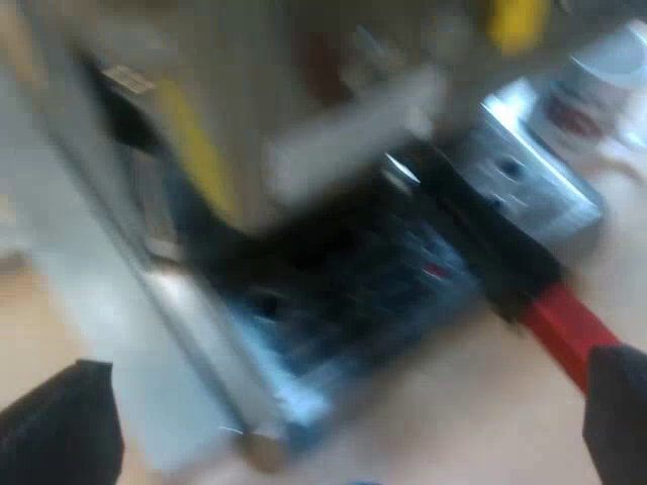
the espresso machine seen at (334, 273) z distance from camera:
410 mm.
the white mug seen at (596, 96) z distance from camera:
506 mm.
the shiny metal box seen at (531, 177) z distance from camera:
470 mm.
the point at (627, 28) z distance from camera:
266 mm.
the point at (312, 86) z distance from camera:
177 mm.
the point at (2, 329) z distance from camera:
427 mm.
